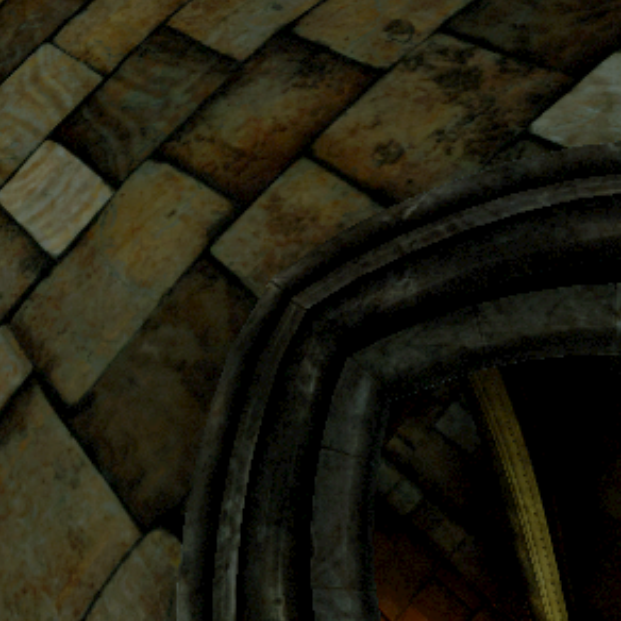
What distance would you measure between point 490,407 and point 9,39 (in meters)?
6.31

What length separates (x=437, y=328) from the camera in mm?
1734

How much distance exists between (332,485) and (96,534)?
1.89 ft

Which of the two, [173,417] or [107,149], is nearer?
[173,417]

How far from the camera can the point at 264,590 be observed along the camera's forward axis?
4.62 feet

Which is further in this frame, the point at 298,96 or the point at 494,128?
the point at 298,96

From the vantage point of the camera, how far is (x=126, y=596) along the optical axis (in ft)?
5.04

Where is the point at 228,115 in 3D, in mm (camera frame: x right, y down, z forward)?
(-254, -588, 2008)

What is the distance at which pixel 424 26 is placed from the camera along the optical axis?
2.05 m

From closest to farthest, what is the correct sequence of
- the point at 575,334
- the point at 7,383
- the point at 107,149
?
the point at 575,334 < the point at 7,383 < the point at 107,149

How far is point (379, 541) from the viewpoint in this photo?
34.1 ft

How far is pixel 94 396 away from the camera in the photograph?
174 cm

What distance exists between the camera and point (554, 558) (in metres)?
7.62

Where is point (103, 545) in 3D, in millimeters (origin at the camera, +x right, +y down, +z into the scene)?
(-500, 558, 1594)

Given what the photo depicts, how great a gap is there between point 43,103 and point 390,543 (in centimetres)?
926

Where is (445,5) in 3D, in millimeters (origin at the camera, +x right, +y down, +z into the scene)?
(390, -921, 2099)

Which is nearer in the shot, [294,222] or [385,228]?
[385,228]

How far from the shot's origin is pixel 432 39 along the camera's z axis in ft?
6.60

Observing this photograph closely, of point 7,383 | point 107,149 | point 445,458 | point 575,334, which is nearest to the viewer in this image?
point 575,334

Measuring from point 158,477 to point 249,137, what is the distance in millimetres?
980

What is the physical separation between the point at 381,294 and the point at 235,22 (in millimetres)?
1194

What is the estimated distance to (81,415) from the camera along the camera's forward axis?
174 cm

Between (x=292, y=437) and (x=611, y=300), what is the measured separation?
0.79 metres
